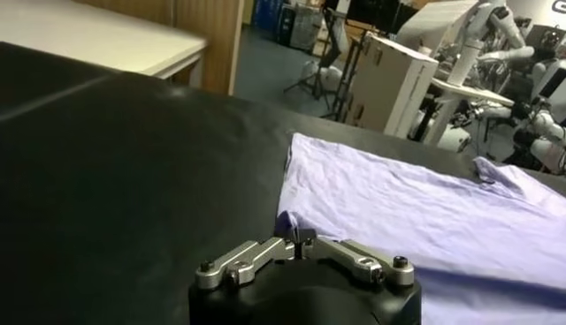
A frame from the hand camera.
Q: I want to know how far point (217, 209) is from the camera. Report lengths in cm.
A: approx. 29.5 cm
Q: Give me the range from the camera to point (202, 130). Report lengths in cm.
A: approx. 42.3 cm
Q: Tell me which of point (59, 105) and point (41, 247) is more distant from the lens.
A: point (59, 105)
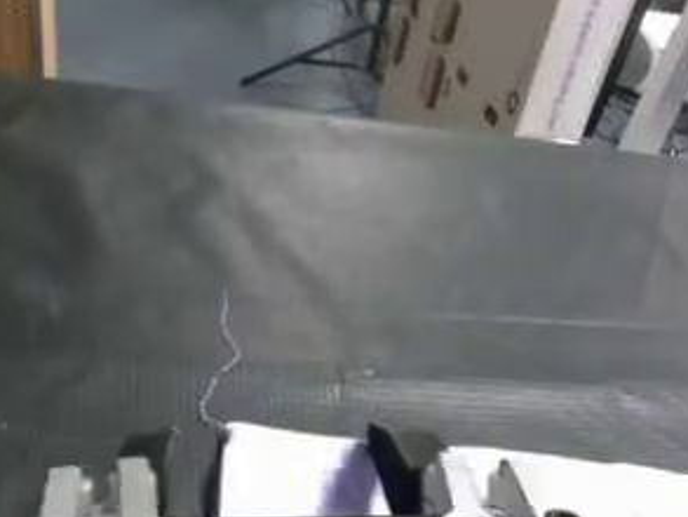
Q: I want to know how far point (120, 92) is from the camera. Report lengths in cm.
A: approx. 38.4 cm
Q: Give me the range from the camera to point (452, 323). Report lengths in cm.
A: approx. 30.2 cm
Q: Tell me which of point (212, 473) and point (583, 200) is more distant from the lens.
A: point (583, 200)
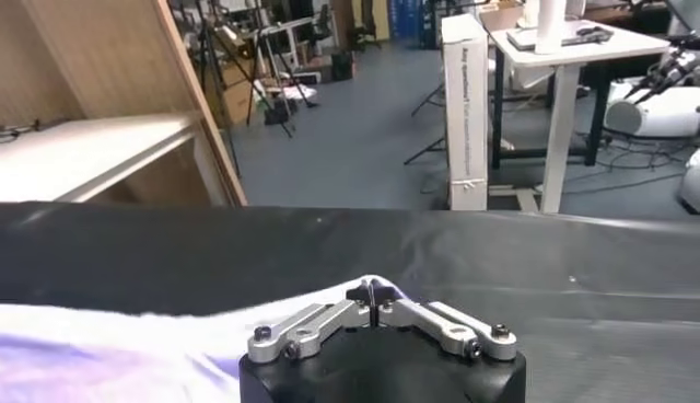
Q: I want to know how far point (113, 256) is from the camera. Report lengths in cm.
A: approx. 47.7 cm
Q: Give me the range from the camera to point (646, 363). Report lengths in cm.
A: approx. 24.7 cm
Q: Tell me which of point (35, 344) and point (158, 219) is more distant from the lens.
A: point (158, 219)
